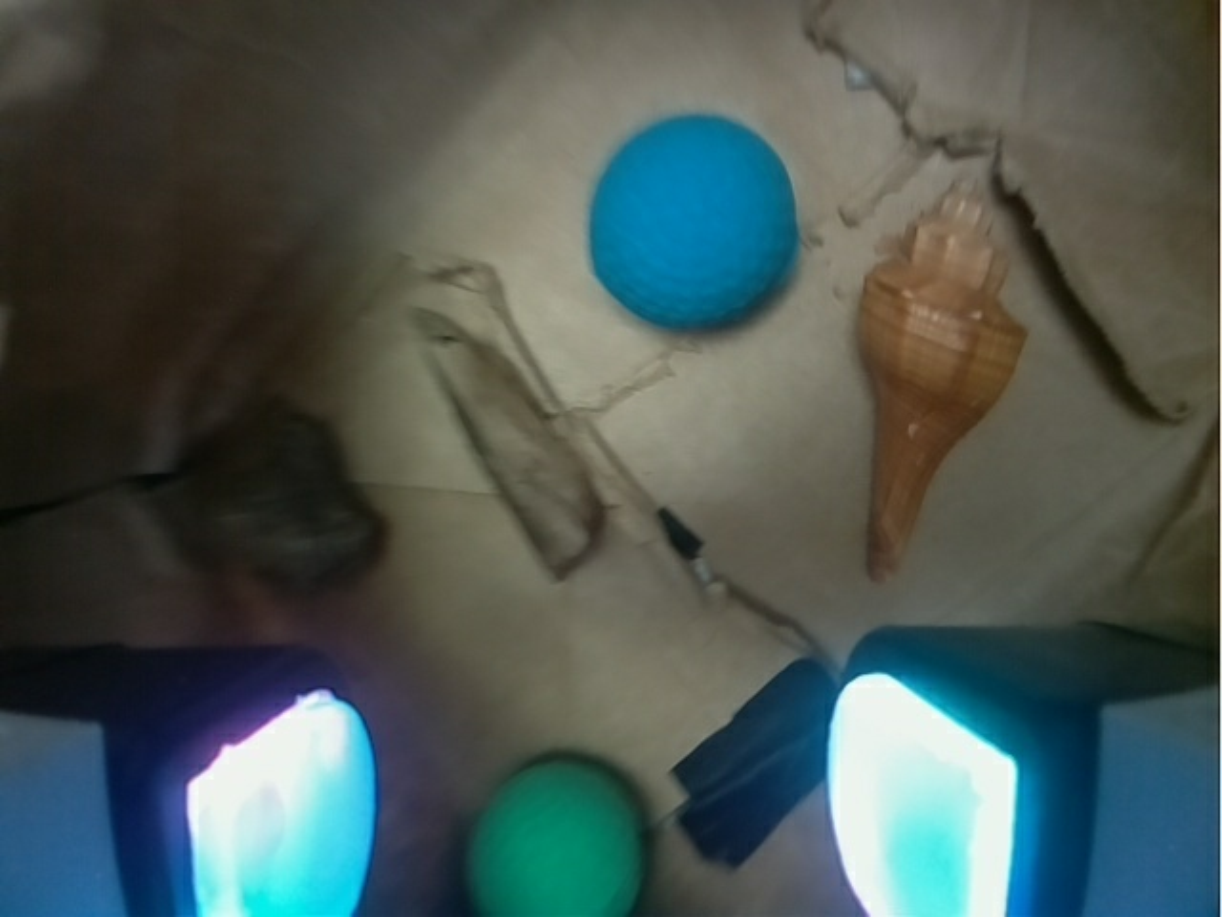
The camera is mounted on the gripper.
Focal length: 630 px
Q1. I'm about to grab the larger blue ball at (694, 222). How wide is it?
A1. Close to 3.9 cm.

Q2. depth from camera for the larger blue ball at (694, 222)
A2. Depth: 11.2 cm.

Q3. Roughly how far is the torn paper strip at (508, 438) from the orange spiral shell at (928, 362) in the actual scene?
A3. Around 8.3 cm, point to point.

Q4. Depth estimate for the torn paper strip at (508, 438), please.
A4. Close to 13.0 cm.

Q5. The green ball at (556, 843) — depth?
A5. The depth is 13.1 cm.

